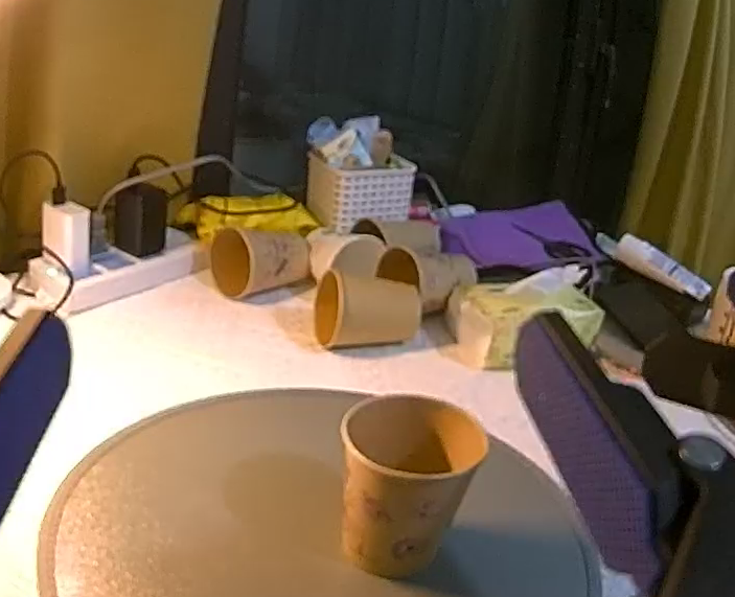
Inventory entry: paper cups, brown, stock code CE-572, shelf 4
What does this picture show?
A brown paper cup stands on a round grey surface between two gripper fingers, with more cups lying on their sides behind it among a tissue pack, a white basket and a power strip.
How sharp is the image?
Somewhat soft and grainy
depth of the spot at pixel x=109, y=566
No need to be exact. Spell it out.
Thirty centimetres
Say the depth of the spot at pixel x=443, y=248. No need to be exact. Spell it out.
Seventy-five centimetres
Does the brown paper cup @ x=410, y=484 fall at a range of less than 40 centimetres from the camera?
Yes
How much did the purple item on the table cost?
The photo can't show what it cost.
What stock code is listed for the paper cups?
The stock code listed is CE-572.
